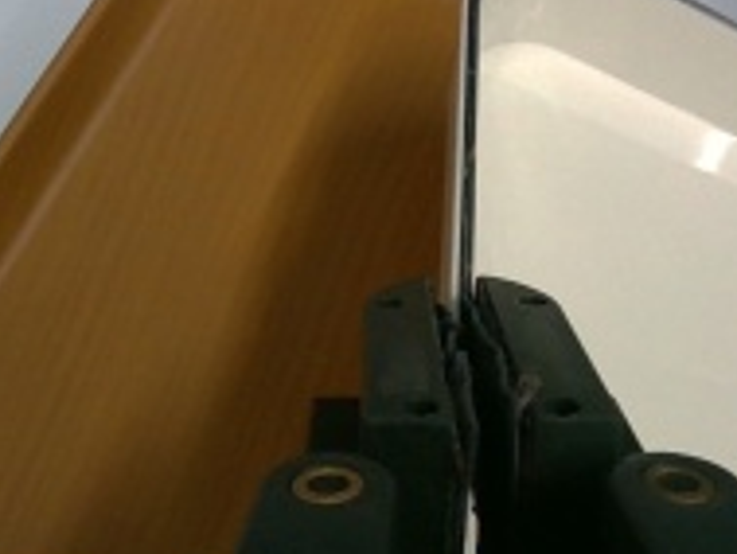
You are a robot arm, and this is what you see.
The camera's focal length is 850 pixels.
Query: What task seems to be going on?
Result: The gripper seems to be grasping the thin edge of a glossy white object.
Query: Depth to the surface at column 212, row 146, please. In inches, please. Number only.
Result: 6.9
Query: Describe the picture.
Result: A dark two-fingered gripper is closed around a thin upright edge, with a brown wood-grain surface on the left and a shiny off-white surface on the right.
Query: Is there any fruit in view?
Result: No, there is no fruit in view.
